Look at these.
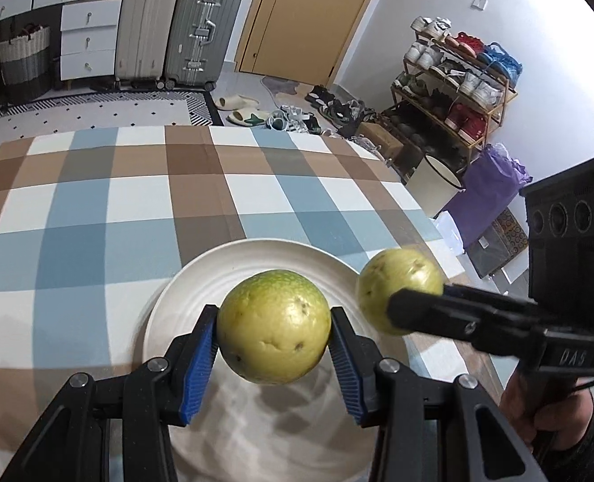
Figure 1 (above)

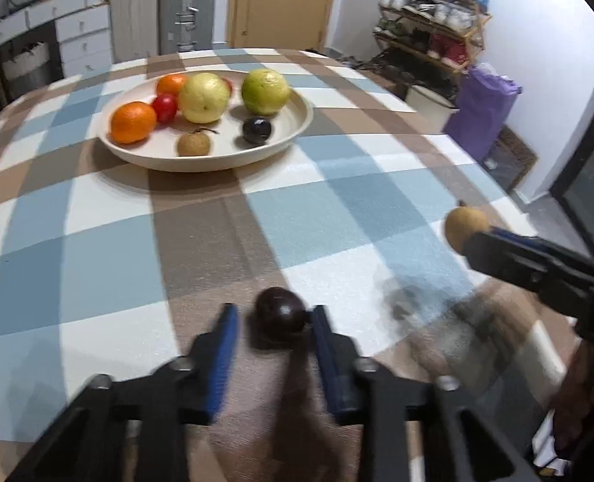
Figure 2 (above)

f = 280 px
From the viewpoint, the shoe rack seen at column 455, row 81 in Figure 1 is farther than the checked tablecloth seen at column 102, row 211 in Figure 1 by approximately 86.6cm.
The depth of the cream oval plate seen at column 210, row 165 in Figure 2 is 16.9cm.
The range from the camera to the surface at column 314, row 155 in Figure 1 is 40.8cm.
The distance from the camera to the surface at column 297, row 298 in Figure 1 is 10.4cm.
